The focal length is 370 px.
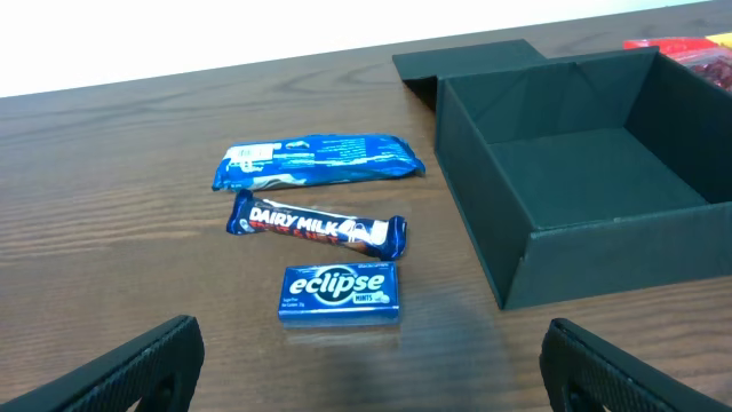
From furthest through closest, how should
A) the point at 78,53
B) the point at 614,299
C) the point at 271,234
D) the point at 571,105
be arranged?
the point at 78,53 > the point at 571,105 > the point at 271,234 > the point at 614,299

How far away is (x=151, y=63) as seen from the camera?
1.817 feet

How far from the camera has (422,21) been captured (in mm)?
582

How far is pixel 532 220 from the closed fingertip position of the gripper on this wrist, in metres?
0.132

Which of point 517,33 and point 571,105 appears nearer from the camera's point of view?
point 571,105

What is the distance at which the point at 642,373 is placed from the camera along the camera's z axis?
0.065 metres

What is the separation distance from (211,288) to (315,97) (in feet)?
0.924

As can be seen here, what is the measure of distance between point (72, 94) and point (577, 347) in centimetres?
69.0

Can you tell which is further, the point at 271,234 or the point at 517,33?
the point at 517,33

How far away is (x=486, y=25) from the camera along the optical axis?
1.977 feet

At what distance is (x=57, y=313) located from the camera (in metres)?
0.272

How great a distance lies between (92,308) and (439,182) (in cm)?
29.5

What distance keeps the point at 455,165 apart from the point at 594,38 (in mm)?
407

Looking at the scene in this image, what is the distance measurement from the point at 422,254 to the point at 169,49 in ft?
1.652

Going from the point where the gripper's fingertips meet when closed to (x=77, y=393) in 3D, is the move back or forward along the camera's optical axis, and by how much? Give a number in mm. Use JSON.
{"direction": "back", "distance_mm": 37}

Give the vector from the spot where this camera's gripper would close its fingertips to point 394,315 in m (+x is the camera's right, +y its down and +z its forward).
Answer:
(0.017, 0.035, 0.139)

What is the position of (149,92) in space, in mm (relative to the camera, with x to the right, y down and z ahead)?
(-311, -161, 520)

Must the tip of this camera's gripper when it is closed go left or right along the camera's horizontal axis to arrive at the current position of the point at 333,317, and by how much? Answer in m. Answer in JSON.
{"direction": "left", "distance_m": 0.022}

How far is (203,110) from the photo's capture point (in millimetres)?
470

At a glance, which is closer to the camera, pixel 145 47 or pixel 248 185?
pixel 248 185

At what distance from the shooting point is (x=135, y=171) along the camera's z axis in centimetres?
38.8

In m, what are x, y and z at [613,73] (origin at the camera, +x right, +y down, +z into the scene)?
(0.221, -0.120, 0.333)

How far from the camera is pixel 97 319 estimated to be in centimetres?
26.5

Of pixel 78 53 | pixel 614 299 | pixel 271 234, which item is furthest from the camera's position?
pixel 78 53

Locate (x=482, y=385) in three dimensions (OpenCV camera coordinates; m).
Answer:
(0.066, 0.104, 0.215)

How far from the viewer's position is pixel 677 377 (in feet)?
0.686

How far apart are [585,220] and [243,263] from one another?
0.273 meters
